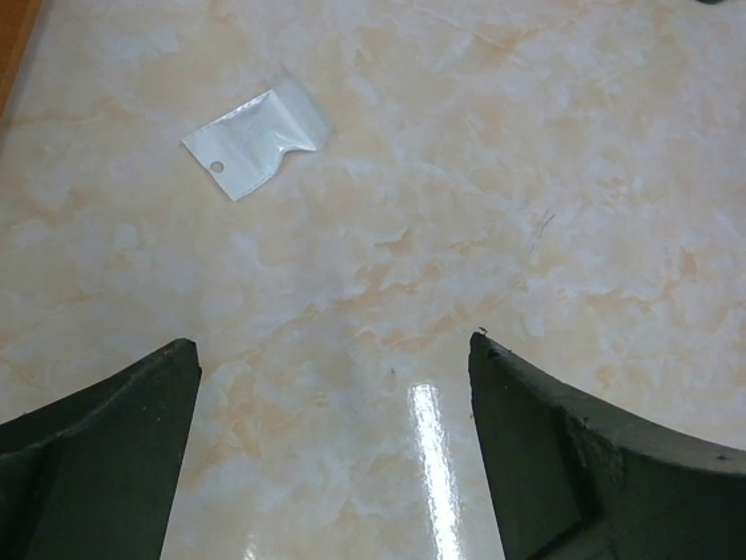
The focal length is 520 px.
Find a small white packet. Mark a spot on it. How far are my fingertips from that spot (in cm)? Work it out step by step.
Where the fingertips would meet: at (330, 351), depth ≈ 14.9 cm
Small white packet: at (242, 146), depth ≈ 31.1 cm
Forward = object depth - fingertip depth = 31.1 - 14.9 = 16.2 cm
Right of the fingertips ≈ -5.2 cm
Down from the fingertips ≈ -10.1 cm
Total distance = √(forward² + right² + down²) = √(16.2² + (-5.2)² + (-10.1)²) = 19.8 cm
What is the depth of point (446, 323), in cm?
31.5
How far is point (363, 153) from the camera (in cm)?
33.2
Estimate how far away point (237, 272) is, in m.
0.30
